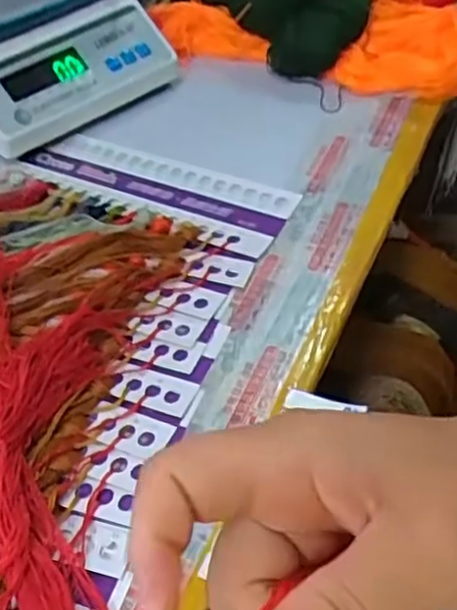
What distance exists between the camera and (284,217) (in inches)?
21.39

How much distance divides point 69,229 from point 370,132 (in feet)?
0.914

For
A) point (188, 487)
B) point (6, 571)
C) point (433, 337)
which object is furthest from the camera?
point (433, 337)

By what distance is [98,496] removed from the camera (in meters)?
0.376

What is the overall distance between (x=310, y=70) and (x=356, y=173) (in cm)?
16.8

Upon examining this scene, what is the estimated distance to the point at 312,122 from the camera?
63.3 centimetres

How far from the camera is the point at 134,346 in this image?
45.0 centimetres

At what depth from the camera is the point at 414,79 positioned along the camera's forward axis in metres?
0.635

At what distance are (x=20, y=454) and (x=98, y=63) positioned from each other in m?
0.390

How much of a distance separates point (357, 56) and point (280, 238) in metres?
0.220

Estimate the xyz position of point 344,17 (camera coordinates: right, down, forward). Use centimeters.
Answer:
(10.2, -25.2, 66.2)

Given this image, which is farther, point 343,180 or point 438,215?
point 438,215

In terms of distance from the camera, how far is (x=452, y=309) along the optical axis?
2.828 feet

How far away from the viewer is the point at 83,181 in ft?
1.909

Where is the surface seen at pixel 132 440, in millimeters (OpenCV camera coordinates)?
(-58, 82, 403)

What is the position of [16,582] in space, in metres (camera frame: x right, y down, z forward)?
(-0.107, 0.139, 0.321)

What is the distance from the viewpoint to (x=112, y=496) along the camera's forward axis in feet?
1.242

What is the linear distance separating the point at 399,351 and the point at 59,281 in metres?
0.494

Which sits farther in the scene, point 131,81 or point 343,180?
point 131,81

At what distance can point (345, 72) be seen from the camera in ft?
2.141

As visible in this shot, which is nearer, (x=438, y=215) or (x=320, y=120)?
(x=320, y=120)

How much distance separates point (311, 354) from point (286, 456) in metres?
0.275

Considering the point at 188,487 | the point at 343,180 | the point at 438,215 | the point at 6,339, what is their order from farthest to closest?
the point at 438,215 → the point at 343,180 → the point at 6,339 → the point at 188,487
